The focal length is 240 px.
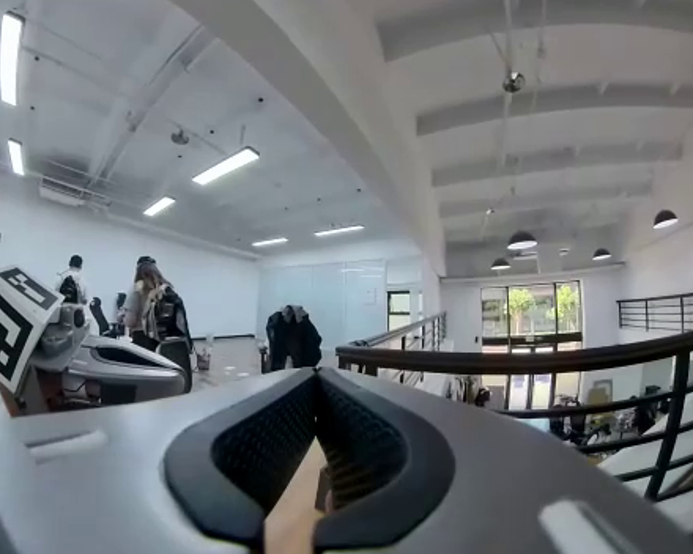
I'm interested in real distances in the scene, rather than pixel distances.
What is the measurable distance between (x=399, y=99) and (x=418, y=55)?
0.656m

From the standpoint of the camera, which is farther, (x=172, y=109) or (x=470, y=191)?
(x=470, y=191)

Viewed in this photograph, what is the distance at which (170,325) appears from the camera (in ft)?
4.966

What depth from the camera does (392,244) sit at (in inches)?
225.62

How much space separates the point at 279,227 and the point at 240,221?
3.973 ft

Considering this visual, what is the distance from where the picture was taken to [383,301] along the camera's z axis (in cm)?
559.6

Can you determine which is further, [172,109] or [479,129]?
[479,129]

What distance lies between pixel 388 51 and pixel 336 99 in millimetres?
1550

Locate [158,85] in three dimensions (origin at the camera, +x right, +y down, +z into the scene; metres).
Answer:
(-1.976, -2.042, 1.615)

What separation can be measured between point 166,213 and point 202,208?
968 millimetres

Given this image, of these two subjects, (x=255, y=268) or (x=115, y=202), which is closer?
(x=115, y=202)

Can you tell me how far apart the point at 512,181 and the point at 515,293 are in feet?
10.375

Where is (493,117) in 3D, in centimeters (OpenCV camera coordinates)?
(195.7, -201.3, 247.0)

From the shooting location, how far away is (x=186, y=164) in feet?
11.390

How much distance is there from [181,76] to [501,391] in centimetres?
972.7

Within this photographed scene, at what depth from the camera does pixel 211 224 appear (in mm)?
5723

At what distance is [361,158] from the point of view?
1.426m

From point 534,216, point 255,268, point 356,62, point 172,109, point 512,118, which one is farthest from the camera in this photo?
point 255,268

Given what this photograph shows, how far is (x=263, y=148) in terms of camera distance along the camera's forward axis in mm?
3334

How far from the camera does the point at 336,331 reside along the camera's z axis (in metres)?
5.785

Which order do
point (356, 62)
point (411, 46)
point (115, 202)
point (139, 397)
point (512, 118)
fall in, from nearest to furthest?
point (139, 397) → point (356, 62) → point (411, 46) → point (512, 118) → point (115, 202)

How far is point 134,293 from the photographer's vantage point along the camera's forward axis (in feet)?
4.485

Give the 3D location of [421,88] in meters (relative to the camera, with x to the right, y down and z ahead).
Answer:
(0.942, -2.208, 2.312)
